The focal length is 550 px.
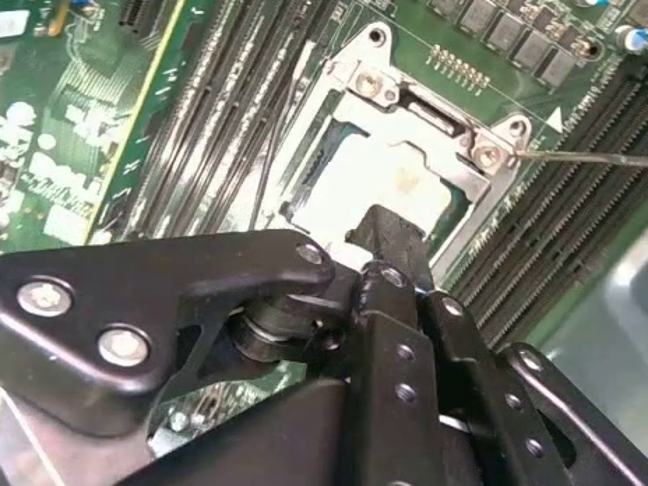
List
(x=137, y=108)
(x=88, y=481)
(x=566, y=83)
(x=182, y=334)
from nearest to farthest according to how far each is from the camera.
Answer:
(x=88, y=481), (x=182, y=334), (x=137, y=108), (x=566, y=83)

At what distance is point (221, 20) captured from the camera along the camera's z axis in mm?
179

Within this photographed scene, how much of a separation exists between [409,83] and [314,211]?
54 mm

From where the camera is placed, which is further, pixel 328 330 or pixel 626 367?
pixel 626 367

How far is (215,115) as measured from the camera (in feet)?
0.627

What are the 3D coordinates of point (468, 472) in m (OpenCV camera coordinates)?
(0.022, 0.035, 0.080)

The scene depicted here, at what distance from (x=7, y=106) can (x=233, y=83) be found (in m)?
0.081

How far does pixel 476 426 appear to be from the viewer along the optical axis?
0.289 feet

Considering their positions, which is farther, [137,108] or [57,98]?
[57,98]

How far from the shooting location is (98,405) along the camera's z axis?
6.4 centimetres

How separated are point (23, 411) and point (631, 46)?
18.5 cm

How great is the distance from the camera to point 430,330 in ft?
0.383

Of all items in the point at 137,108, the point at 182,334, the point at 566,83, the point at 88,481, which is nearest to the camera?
the point at 88,481

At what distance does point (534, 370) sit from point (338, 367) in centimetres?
4.5

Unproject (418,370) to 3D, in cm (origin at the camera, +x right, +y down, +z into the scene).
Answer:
(1.5, 2.1, 8.8)

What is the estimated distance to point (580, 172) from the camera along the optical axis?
19.2cm

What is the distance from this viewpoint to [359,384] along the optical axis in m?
0.080

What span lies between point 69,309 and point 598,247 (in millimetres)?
189

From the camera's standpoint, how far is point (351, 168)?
0.191m

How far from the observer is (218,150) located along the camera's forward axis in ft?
0.644

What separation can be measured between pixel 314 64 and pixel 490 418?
134mm

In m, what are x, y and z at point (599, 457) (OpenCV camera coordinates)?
(0.051, 0.040, 0.098)

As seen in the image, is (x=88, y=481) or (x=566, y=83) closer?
(x=88, y=481)
